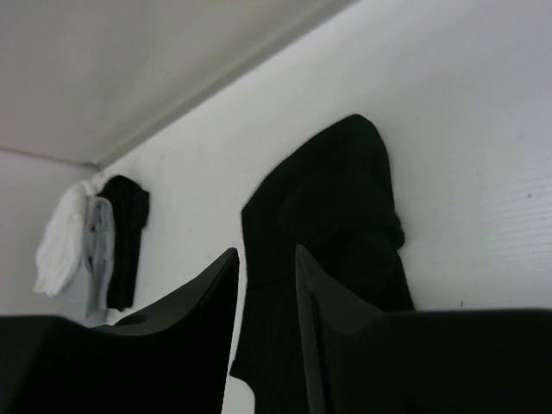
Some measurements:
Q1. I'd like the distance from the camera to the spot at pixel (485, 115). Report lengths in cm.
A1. 22.3 cm

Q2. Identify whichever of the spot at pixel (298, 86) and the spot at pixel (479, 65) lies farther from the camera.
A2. The spot at pixel (298, 86)

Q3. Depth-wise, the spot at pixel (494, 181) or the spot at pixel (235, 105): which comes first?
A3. The spot at pixel (494, 181)

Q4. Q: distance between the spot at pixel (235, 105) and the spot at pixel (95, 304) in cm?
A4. 39.1 cm

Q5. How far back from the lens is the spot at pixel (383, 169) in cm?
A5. 26.1 cm

